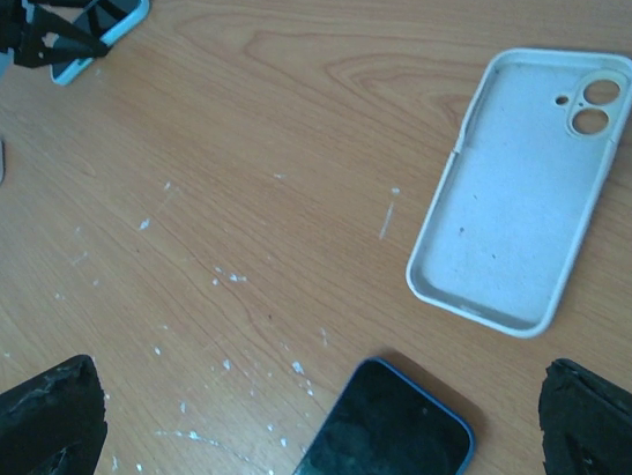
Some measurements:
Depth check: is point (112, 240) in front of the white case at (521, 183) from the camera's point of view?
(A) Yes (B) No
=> (B) No
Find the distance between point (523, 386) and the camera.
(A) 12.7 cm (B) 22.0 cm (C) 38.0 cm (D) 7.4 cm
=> (B) 22.0 cm
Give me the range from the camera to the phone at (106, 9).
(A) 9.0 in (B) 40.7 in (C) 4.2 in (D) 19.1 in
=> (D) 19.1 in
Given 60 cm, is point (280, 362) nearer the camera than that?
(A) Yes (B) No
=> (A) Yes
